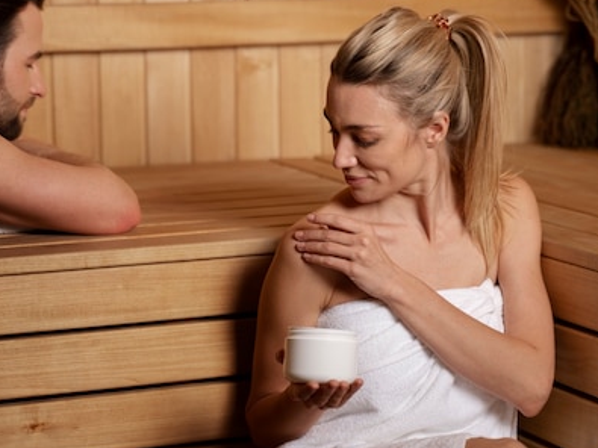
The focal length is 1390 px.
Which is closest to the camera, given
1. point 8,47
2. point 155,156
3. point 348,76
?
point 348,76

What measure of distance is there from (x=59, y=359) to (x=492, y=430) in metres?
0.66

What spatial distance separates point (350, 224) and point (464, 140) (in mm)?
225

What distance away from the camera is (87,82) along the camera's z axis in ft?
10.1

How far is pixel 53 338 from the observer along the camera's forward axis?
2114 millimetres

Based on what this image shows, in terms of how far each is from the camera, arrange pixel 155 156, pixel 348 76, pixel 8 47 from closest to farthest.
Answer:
pixel 348 76, pixel 8 47, pixel 155 156

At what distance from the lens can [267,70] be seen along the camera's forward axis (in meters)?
3.24

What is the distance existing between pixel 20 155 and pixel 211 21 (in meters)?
1.07

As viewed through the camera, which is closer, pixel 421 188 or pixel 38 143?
pixel 421 188

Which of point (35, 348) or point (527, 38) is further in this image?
point (527, 38)

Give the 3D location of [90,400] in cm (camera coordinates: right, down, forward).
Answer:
(-32, 27, 215)

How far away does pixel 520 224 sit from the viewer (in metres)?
2.09

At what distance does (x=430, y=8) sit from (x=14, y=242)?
1.48 m

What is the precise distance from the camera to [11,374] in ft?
6.87

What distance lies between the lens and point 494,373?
194cm

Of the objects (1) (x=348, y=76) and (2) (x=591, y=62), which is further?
(2) (x=591, y=62)

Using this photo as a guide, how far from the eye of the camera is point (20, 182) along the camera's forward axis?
214 centimetres

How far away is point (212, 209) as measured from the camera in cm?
252

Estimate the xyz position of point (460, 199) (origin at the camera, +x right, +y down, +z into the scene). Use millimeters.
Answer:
(242, -37, 2083)

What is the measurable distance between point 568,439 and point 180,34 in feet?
4.65

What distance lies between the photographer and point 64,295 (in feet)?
6.93

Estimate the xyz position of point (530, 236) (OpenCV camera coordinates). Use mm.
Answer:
(347, 19, 2093)

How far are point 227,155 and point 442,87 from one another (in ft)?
4.43
